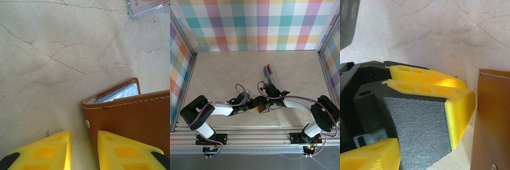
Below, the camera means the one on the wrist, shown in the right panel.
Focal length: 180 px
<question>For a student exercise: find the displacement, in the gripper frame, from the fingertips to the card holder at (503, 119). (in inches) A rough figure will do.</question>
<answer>right: 1in, then up: 1in, then back: 0in</answer>
